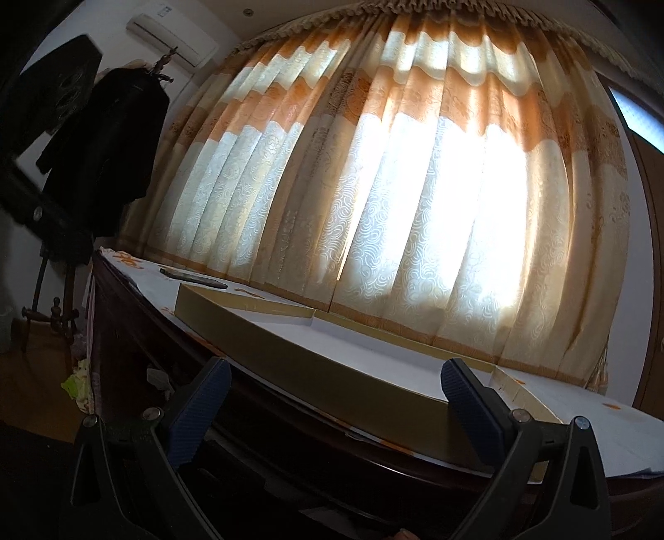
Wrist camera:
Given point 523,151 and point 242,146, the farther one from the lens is point 242,146.
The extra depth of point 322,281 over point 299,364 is 23 inches.
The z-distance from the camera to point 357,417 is 4 inches.
